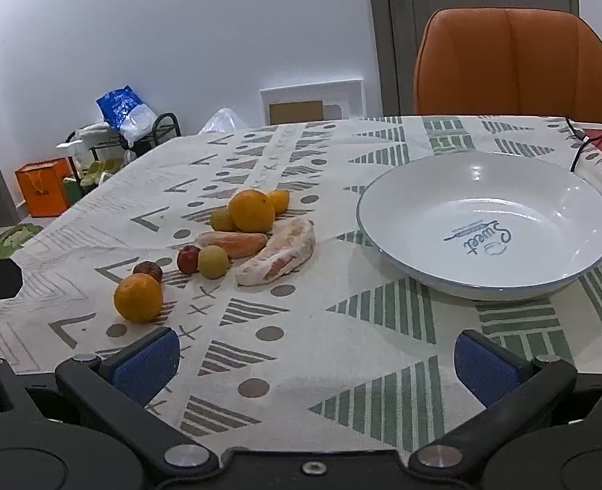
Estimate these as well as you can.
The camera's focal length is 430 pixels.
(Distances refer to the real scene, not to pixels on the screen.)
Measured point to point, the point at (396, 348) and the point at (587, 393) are seven inches apart.
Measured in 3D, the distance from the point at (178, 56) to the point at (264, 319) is seventy-five inches.
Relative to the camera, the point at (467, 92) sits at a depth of thirty inches.
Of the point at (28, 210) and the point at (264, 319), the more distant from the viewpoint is the point at (28, 210).
